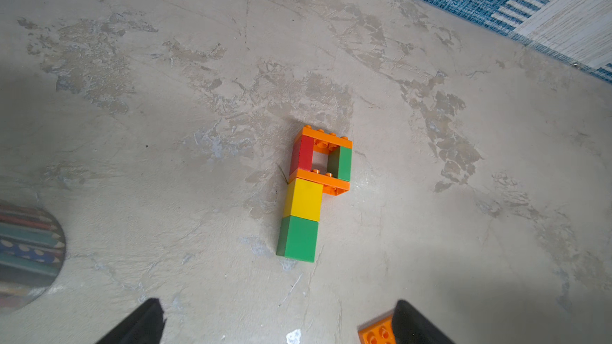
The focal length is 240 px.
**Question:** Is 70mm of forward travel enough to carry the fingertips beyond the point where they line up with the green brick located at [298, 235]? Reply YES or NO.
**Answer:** NO

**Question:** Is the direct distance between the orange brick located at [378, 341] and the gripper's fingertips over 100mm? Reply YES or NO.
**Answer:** YES

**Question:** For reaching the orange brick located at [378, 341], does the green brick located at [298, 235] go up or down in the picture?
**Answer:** down

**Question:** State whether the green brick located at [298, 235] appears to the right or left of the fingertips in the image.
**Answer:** right

